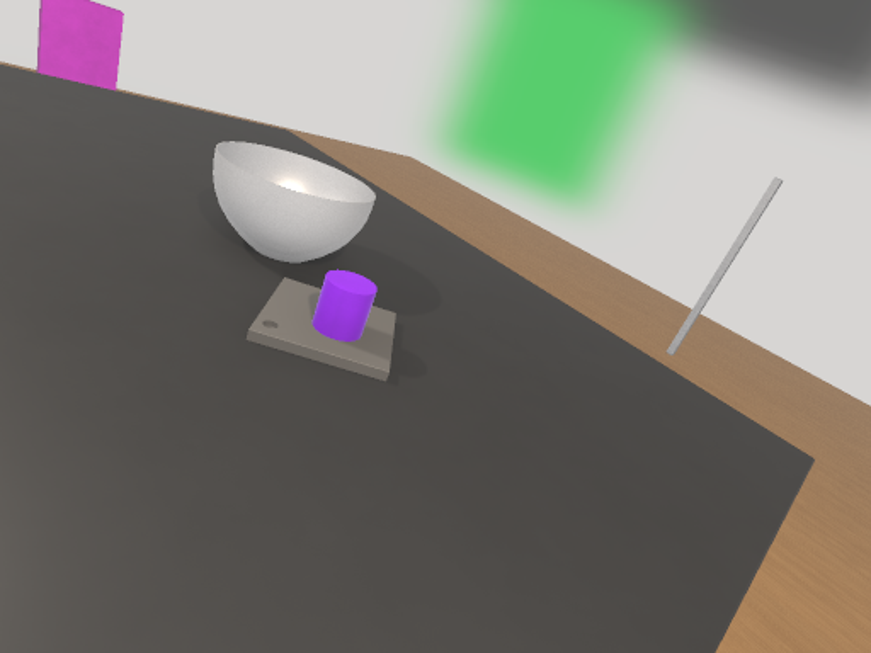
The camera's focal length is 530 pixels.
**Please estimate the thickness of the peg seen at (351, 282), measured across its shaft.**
About 44 mm

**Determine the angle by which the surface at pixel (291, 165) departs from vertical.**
About 5 deg

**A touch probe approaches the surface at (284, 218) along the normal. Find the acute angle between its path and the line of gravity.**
About 76 deg

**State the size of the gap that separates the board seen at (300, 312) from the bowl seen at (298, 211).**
About 36 mm

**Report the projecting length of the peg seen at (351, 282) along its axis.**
About 45 mm

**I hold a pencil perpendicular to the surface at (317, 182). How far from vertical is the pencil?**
About 80 deg

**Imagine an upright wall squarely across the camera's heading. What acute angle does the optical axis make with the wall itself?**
About 67 deg

